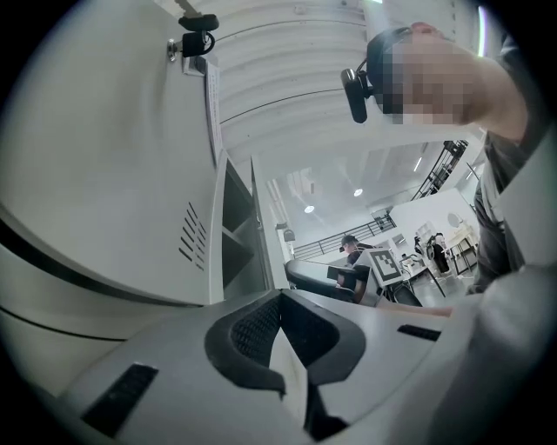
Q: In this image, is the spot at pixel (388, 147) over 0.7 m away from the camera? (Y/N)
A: Y.
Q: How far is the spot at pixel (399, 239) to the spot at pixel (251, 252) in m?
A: 7.30 m.
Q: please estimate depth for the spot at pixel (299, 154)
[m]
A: 1.39 m.
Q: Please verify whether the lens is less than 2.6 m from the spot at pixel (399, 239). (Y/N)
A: N.
